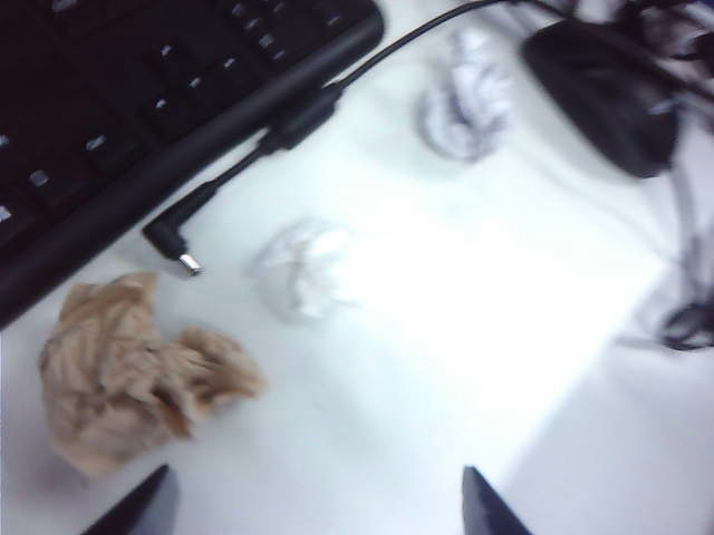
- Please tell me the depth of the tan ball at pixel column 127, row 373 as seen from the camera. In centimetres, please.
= 16.0
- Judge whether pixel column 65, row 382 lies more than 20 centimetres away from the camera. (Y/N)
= N
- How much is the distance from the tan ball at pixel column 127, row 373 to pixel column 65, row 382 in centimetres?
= 2.0
